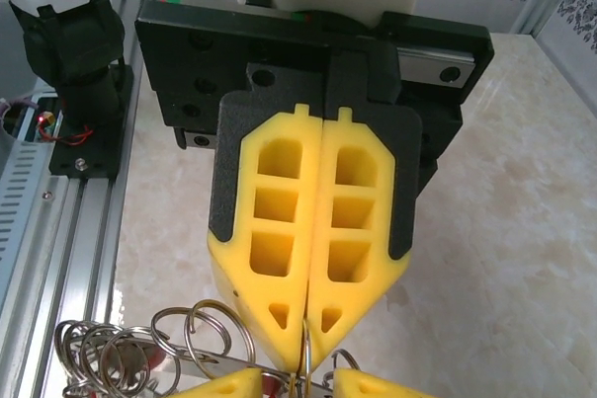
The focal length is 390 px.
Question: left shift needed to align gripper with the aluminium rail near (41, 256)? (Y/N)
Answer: Y

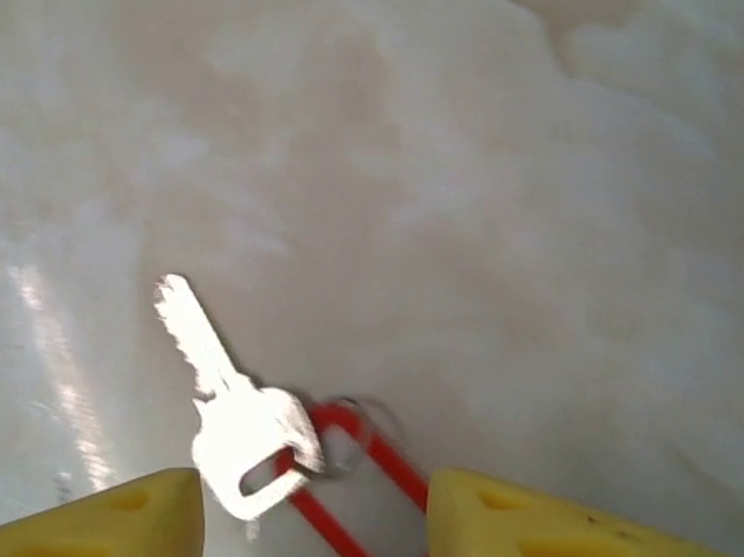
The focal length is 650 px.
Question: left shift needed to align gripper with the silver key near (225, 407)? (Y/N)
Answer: Y

